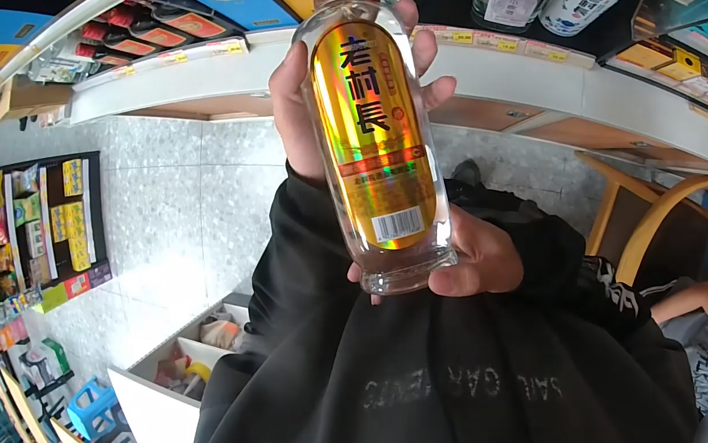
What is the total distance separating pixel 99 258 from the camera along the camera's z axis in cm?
173.3

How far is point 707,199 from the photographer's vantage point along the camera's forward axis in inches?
38.10

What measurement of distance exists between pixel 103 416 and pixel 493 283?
3.504 metres

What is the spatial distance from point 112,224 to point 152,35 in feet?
5.580

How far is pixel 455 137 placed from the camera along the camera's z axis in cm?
126.2

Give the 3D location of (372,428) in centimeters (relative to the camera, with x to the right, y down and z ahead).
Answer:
(0.8, 11.8, 17.5)

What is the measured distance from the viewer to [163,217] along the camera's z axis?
5.454 ft

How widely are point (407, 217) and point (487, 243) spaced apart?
7.2 centimetres

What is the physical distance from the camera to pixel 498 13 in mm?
385

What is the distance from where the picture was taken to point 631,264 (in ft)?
1.891

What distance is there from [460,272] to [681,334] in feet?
2.784

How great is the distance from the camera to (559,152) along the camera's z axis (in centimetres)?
117.8

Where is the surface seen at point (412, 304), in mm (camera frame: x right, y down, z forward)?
(45, 63, 261)

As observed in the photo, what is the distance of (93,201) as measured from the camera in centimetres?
167.3

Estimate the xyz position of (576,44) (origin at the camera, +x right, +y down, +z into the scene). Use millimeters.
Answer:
(320, -282, 400)

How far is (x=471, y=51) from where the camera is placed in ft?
1.554
